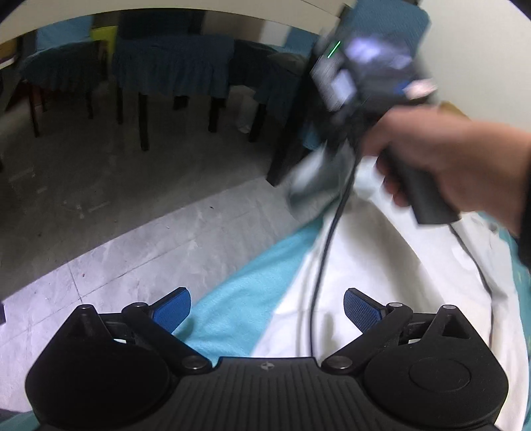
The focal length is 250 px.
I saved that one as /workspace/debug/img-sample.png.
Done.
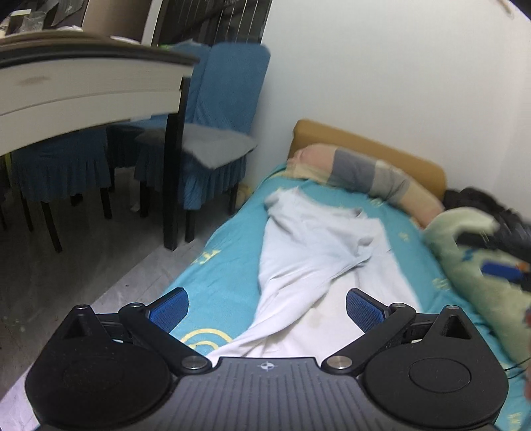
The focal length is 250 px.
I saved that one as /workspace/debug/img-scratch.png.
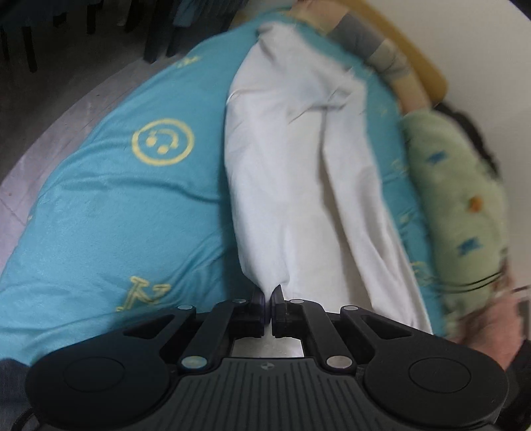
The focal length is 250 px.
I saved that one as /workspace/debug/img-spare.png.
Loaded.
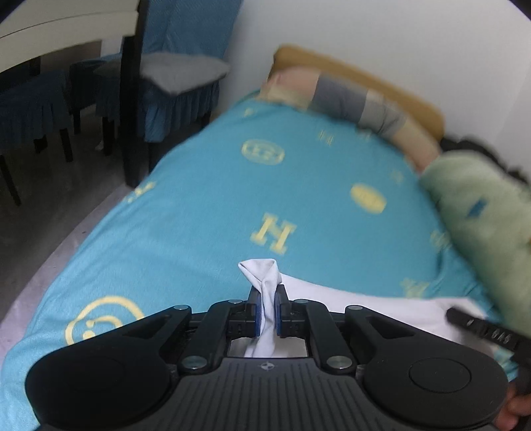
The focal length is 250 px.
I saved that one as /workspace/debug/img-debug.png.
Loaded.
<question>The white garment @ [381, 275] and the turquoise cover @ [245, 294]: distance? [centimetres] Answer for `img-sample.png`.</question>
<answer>About 15.0 cm.</answer>
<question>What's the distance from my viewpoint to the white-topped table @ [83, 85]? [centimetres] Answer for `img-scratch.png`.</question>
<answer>33.8 cm from the camera.</answer>
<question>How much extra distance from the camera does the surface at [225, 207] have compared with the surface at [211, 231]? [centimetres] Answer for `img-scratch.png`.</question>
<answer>Close to 20.1 cm.</answer>
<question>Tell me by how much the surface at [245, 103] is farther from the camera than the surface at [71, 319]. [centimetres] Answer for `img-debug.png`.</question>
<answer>The gap is 46.9 cm.</answer>
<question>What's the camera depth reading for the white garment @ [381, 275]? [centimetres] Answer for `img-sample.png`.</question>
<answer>25.3 cm, roughly.</answer>
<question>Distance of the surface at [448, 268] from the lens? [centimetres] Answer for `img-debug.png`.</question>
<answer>I'd say 35.9 cm.</answer>
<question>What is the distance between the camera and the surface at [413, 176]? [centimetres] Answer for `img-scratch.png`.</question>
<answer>About 103.7 cm.</answer>
